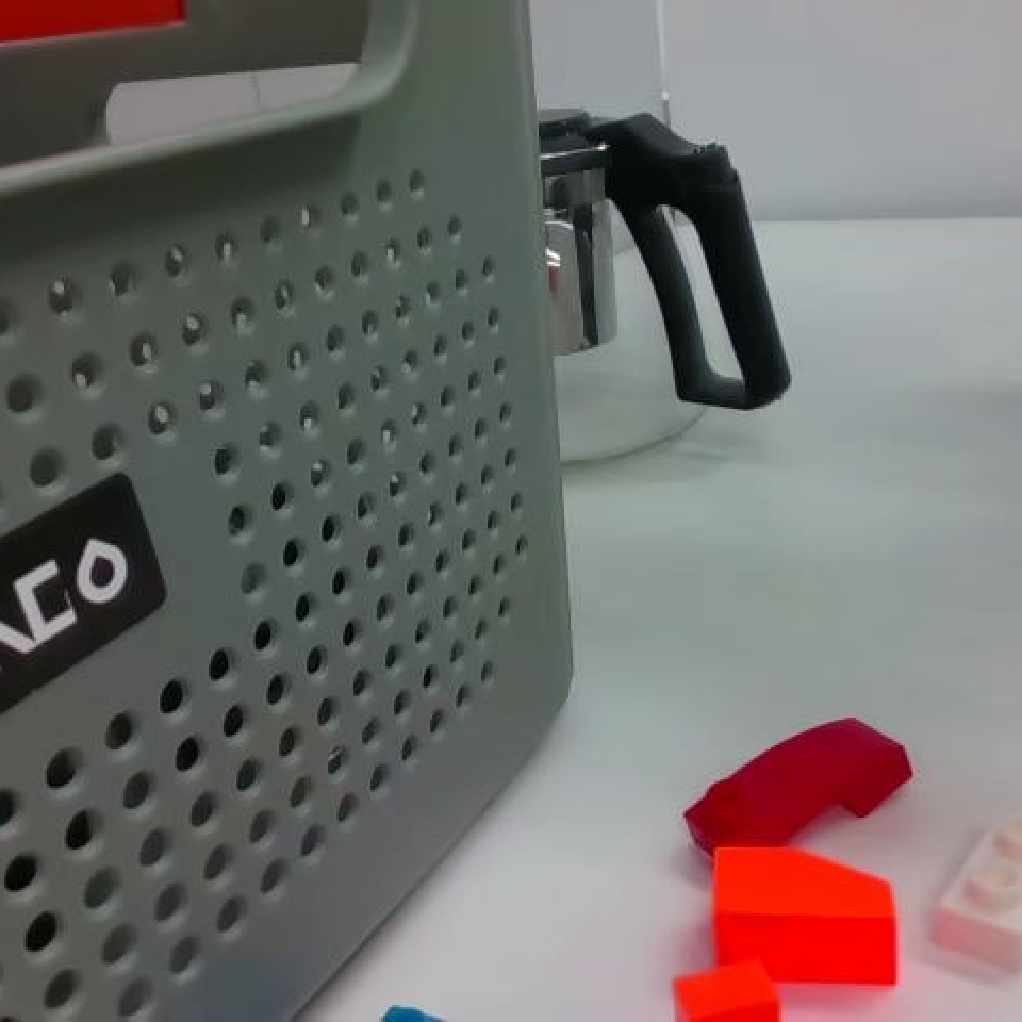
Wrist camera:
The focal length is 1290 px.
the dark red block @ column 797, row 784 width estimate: 0.018 metres
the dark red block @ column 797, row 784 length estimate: 0.051 metres
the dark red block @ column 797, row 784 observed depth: 0.272 metres
